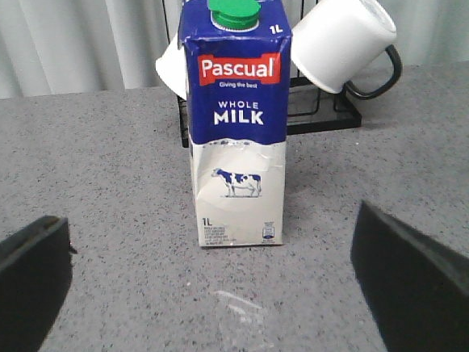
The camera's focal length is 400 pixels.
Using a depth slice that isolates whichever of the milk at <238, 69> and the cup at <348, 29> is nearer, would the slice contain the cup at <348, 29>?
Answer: no
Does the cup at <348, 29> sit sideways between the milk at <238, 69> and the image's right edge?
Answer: yes
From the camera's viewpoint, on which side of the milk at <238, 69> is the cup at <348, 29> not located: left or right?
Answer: left
